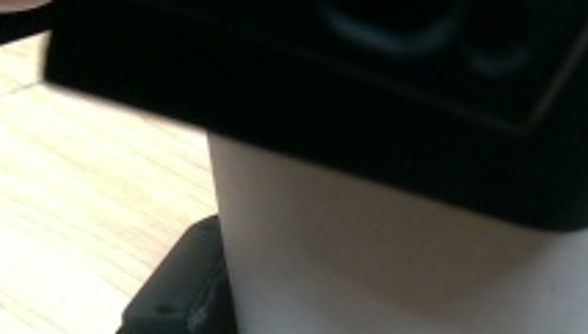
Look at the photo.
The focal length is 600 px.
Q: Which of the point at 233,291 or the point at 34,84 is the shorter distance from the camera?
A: The point at 233,291 sits closer.
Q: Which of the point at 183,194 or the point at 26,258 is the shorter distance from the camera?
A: The point at 26,258 sits closer.
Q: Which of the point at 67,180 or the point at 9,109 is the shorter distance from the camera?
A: The point at 67,180 sits closer.
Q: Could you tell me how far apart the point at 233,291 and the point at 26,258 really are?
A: About 9.8 in, straight-line.
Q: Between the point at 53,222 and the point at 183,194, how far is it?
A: My estimate is 2.6 in.
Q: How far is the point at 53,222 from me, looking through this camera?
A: It's roughly 12.5 in from the lens.
